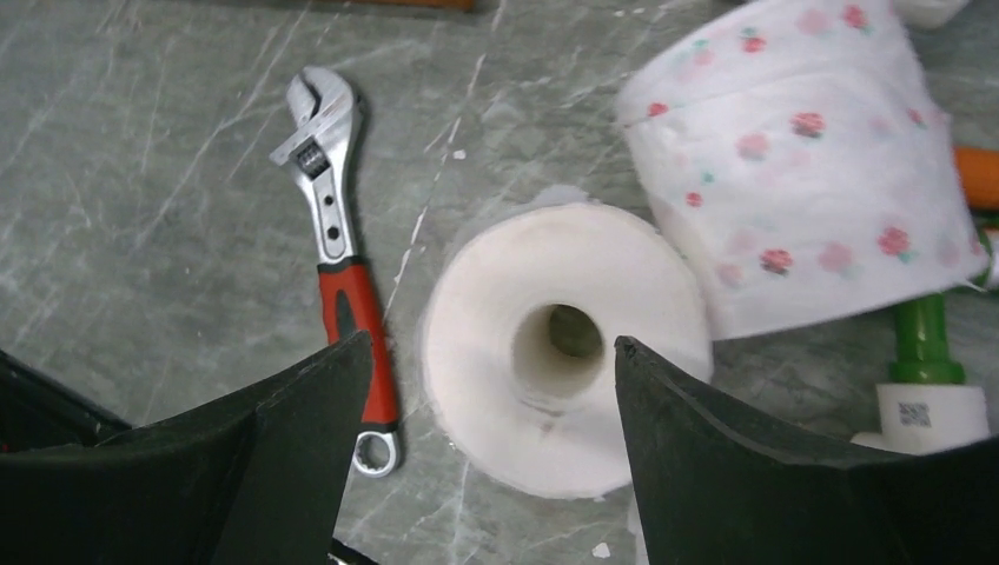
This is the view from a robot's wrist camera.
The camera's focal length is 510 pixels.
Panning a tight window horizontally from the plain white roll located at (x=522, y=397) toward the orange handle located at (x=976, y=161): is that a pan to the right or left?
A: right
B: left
A
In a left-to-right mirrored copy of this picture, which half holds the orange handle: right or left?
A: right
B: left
B
